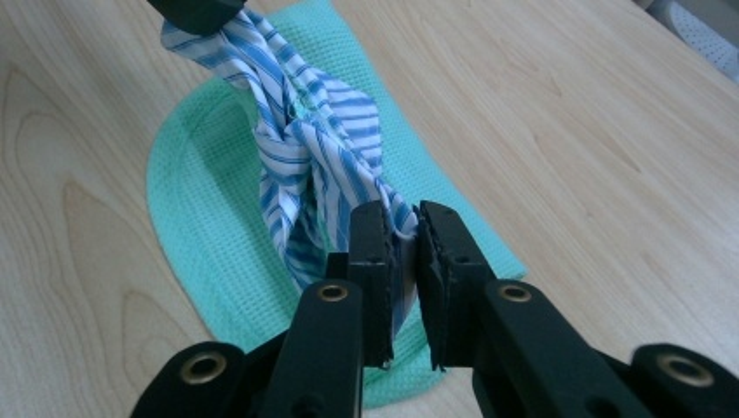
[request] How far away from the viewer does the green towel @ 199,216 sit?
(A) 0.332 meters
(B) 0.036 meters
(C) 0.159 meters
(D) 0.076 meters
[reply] (C)
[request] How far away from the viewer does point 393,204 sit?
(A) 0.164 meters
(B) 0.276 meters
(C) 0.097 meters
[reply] (C)
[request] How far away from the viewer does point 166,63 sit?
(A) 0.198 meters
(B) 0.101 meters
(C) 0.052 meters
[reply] (A)
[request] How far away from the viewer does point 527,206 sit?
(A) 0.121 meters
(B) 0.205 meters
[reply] (B)
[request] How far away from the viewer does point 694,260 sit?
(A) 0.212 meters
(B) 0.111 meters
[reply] (A)
